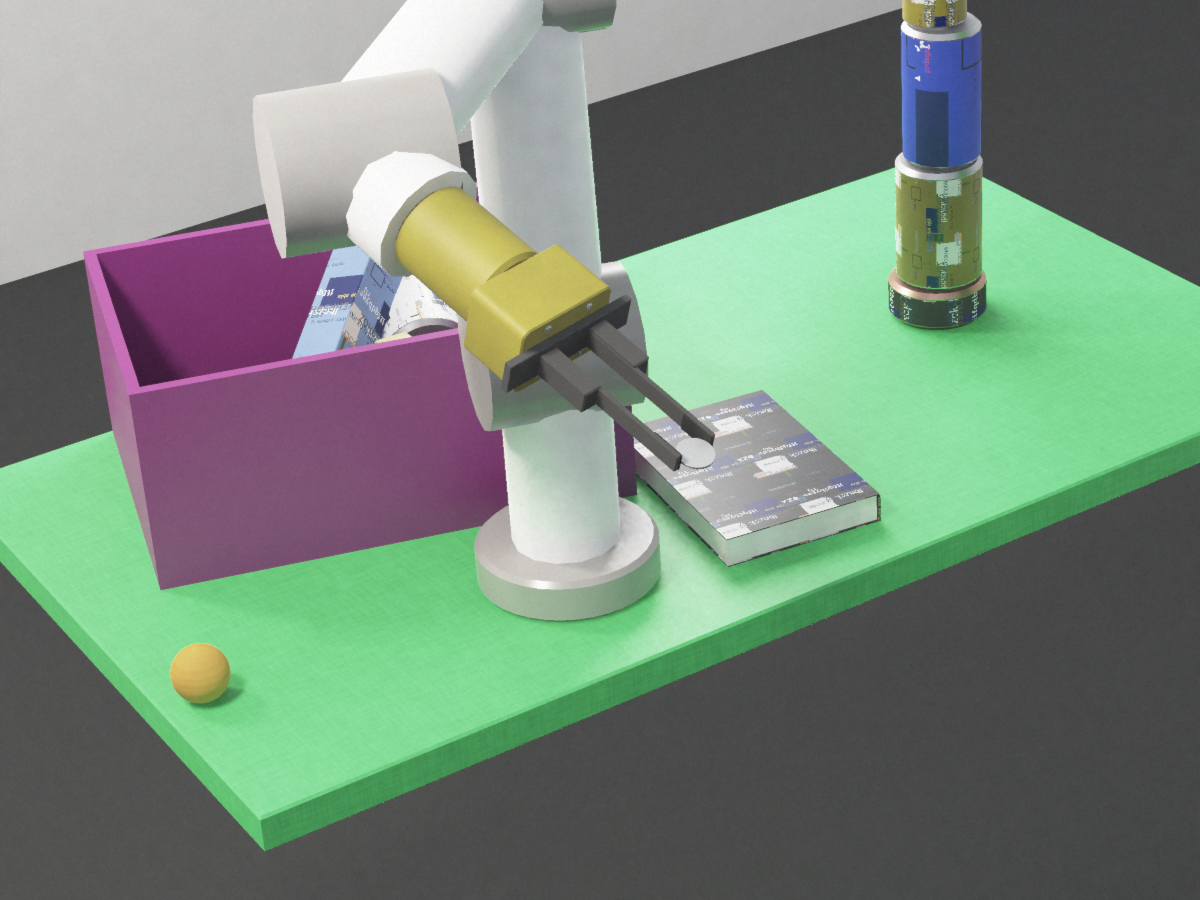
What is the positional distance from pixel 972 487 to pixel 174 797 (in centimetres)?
146.9

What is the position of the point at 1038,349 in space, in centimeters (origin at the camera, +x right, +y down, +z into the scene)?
(37.1, -8.5, 247.7)

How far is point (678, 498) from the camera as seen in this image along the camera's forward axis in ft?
7.441

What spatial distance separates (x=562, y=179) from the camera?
6.643 ft

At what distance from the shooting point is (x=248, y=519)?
2.220 metres

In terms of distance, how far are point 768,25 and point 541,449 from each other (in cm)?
334.3

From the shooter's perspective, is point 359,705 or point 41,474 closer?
point 359,705

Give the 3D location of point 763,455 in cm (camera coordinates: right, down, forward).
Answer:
(12.9, 0.4, 230.0)

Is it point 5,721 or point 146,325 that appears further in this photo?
point 5,721

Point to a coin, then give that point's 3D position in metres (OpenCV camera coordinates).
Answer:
(696, 453), at (0.058, 0.002, 1.744)

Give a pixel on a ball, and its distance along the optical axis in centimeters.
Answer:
[200, 673], 206.5 centimeters

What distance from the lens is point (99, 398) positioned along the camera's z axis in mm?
4343

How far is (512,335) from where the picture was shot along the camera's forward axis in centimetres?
176.5

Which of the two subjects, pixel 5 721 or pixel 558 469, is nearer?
pixel 558 469

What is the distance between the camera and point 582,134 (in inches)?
79.87

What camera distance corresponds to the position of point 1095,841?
328.3cm

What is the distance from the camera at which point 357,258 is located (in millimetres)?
2293

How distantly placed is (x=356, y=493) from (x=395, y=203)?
0.464 meters

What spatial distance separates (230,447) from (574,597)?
284 mm
